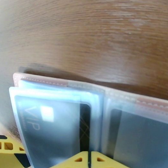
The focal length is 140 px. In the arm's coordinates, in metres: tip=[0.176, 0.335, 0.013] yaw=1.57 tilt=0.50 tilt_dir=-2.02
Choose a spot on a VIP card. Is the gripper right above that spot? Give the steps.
VIP card: pixel (51, 130)
Spot straight below the gripper: (98, 151)
Offset right in the image: about -0.024 m
Offset up in the image: about 0.023 m
Image right, in the arm's axes = (cos(yaw), sin(yaw)) = (cos(1.57), sin(1.57)) = (0.001, 1.000)
Image up, in the arm's axes = (-sin(yaw), cos(yaw)) = (-1.000, 0.001)
Move = offset right * image right + offset up * image up = -0.024 * (0.001, 1.000) + 0.023 * (-1.000, 0.001) = (-0.023, -0.024) m
Target = tip + move = (0.176, 0.335) + (-0.023, -0.024) = (0.153, 0.311) m
Length of the move = sqrt((-0.023)^2 + (-0.024)^2) = 0.033 m
Lined up (within 0.02 m)? 0.033 >= 0.02, so no
